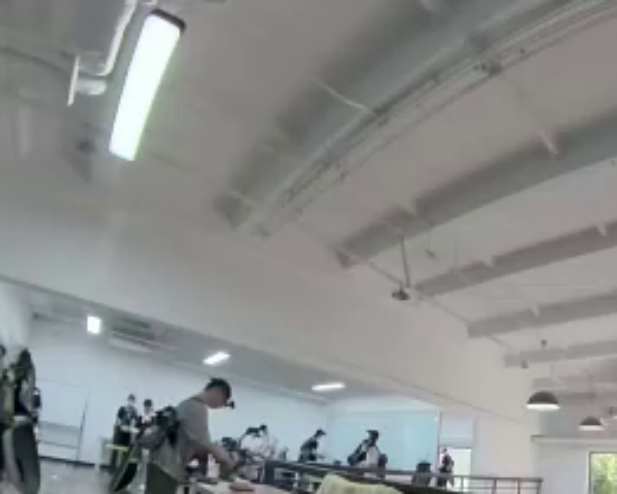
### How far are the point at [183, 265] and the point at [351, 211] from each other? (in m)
1.83 m

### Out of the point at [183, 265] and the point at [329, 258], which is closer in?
the point at [183, 265]

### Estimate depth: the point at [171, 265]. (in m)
3.74 m

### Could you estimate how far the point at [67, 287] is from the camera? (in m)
3.14 m

